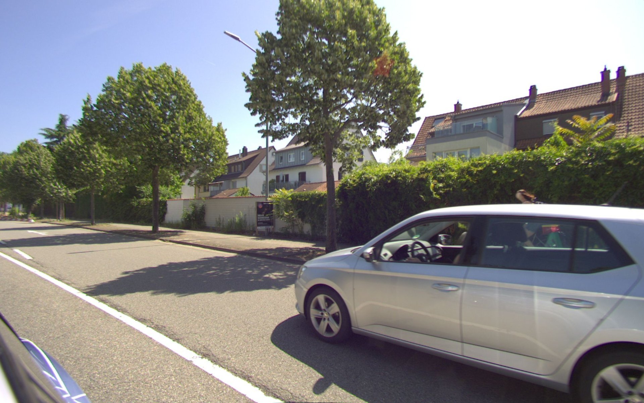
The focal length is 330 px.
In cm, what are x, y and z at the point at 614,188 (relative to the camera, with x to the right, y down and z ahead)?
(618, -24, 694)

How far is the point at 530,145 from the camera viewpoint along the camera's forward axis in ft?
89.0

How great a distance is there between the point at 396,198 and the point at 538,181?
417 centimetres

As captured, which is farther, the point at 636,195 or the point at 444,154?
the point at 444,154

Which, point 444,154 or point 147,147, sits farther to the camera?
point 444,154

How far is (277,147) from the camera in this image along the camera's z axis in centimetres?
1018

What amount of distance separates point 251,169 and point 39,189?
1068 inches

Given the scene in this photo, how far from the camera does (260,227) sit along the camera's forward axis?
1540 centimetres

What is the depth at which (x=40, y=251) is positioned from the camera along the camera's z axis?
43.5 feet

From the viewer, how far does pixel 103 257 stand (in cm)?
1164

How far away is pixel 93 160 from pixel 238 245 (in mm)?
16734

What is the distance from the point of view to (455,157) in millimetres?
24772

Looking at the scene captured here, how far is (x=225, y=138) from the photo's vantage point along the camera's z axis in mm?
18334

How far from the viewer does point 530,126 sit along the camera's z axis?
1069 inches

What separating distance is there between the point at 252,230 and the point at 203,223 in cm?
524

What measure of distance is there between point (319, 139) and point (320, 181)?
2715 cm

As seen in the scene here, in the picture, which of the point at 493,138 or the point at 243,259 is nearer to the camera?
the point at 243,259

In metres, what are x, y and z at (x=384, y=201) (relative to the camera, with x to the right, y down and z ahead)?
(2.26, 0.04, 11.15)

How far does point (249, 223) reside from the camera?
17.2 m

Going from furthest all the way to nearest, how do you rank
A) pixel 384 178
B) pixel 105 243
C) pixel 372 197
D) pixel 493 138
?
pixel 493 138, pixel 105 243, pixel 384 178, pixel 372 197

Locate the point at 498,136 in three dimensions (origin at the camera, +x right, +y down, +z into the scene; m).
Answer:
(13.96, -4.79, 25.78)

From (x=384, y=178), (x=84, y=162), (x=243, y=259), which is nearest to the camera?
(x=243, y=259)

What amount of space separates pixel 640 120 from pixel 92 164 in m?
39.2
